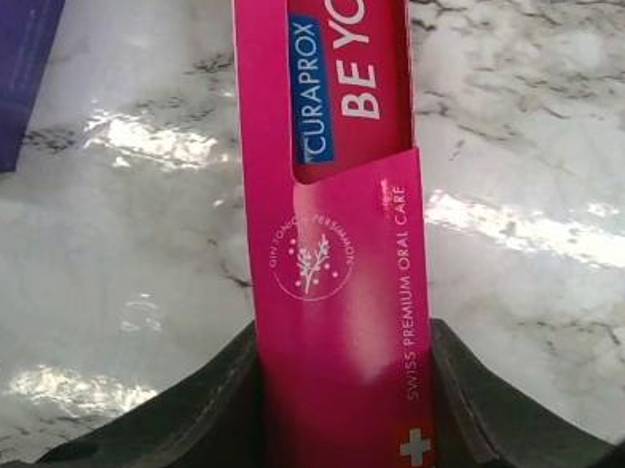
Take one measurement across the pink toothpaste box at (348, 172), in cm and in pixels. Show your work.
Real span: about 3.4 cm
Opposite edges: (246, 179), (417, 168)
Span in the image = sqrt((417 - 246)^2 + (179 - 168)^2) = 171 px
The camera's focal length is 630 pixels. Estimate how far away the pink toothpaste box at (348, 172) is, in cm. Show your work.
Distance from the camera = focal length * real span / span in the image = 630 * 3.4 / 171 = 12.5 cm
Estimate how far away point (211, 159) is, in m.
0.17
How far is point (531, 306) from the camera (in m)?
0.17
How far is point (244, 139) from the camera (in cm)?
12.1
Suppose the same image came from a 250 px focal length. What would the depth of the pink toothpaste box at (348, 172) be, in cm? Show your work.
Distance from the camera = focal length * real span / span in the image = 250 * 3.4 / 171 = 5.0 cm
